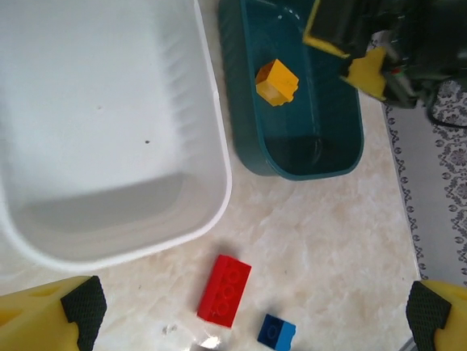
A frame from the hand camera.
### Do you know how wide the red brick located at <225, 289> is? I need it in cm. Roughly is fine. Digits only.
4

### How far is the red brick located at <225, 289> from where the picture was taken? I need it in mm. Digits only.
314

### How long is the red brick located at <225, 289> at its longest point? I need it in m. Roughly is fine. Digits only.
0.06

